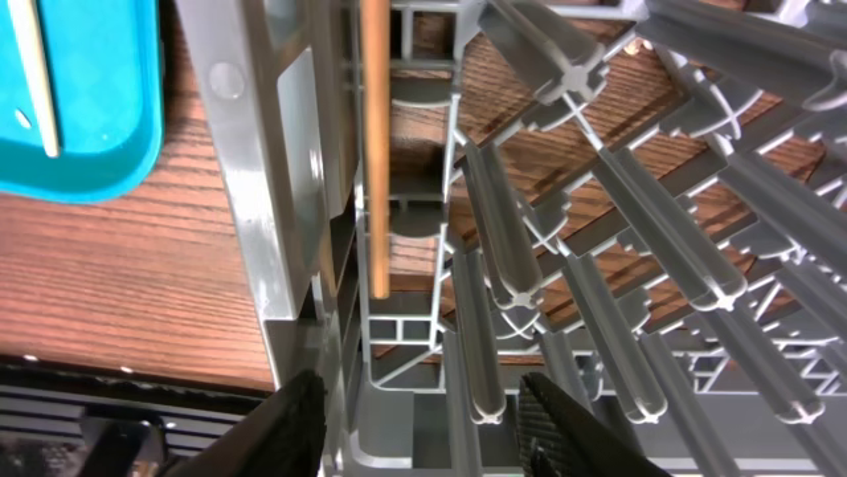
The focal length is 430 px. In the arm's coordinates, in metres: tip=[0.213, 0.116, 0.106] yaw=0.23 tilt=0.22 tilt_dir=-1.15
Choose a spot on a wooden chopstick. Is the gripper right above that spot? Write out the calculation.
Wooden chopstick: at (376, 146)
Going straight down, the gripper lands at: (410, 168)
Offset right in the image ≈ -0.012 m
Offset up in the image ≈ 0.021 m
Image right, in the arm's axes = (cos(yaw), sin(yaw)) = (cos(0.23), sin(0.23)) = (0.974, 0.228)
Image up, in the arm's axes = (-sin(yaw), cos(yaw)) = (-0.228, 0.974)
Move = offset right × image right + offset up × image up = -0.012 × (0.974, 0.228) + 0.021 × (-0.228, 0.974) = (-0.016, 0.018) m
Target = tip + move = (0.213, 0.116) + (-0.016, 0.018) = (0.197, 0.134) m
Distance to move = √((-0.016)² + 0.018²) = 0.024 m
Lined up (within 0.02 m)? 0.024 ≥ 0.02, so no
